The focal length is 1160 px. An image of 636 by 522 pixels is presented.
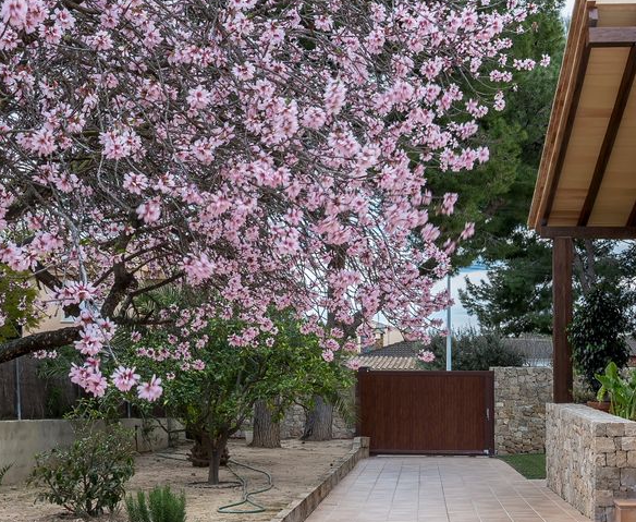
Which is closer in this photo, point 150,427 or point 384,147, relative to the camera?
point 384,147

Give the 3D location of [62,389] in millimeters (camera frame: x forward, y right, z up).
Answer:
(16821, -3773, -1891)

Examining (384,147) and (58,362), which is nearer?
(384,147)

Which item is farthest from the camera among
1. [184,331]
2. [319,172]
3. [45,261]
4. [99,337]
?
[184,331]

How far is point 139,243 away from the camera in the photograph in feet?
19.7

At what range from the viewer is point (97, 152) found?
5.32m

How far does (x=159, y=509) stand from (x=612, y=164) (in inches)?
331

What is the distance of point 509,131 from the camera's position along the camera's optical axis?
2093 centimetres

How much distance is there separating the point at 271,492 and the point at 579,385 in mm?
10668

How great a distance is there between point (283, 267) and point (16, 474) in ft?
30.1

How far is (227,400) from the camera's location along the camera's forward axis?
14.2 metres

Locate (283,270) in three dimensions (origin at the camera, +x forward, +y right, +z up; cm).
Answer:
(630, -19, -6)

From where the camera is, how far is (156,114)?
17.9 feet

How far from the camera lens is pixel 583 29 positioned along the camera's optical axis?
12.6 metres

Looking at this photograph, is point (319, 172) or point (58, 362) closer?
point (319, 172)

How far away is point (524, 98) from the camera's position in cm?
2291

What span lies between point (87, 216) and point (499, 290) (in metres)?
27.6

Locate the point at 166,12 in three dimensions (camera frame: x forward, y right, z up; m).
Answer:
(5.22, -0.68, 1.10)

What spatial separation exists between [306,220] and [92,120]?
1.22 meters

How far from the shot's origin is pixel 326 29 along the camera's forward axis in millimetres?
6855

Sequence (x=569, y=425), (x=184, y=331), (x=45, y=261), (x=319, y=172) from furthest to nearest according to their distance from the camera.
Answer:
(x=569, y=425), (x=184, y=331), (x=319, y=172), (x=45, y=261)

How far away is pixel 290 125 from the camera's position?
5458mm

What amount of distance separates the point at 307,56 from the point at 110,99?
190 centimetres
